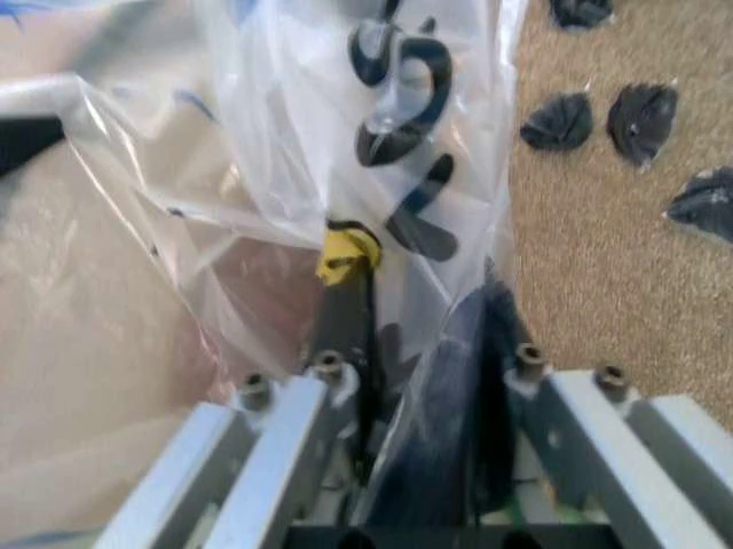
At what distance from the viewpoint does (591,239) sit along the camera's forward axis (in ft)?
1.042

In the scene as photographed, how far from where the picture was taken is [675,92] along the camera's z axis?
12.53 inches

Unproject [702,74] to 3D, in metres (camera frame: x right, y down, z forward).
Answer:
(0.288, -0.128, 0.313)

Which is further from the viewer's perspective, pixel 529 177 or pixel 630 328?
pixel 529 177

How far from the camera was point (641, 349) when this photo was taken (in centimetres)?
28.3

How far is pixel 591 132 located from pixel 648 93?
0.050 meters

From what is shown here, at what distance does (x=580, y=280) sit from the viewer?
0.314 m

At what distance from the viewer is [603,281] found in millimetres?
306

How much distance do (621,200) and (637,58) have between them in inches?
4.23

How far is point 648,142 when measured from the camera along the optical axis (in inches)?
12.50

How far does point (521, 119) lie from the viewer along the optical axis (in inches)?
14.52

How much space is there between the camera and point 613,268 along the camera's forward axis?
12.01 inches

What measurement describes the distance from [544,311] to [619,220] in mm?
84

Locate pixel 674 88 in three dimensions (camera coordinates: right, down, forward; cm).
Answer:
(27.0, -12.2, 31.9)

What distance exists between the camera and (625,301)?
11.64 inches

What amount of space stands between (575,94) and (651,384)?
0.677 feet

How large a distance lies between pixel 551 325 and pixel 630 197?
105 millimetres

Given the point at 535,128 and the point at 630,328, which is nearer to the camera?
the point at 630,328

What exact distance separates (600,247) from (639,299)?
0.138 ft

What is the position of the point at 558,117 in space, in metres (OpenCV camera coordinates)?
(0.187, -0.114, 0.354)

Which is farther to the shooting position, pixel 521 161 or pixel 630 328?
pixel 521 161
